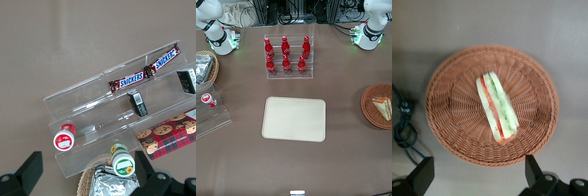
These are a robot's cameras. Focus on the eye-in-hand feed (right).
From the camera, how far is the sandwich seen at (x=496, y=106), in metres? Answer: about 0.305 metres
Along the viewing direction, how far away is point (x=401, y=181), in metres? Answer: about 0.112 metres
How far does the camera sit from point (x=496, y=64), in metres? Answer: about 0.355 metres
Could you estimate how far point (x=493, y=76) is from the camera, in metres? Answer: about 0.347 metres
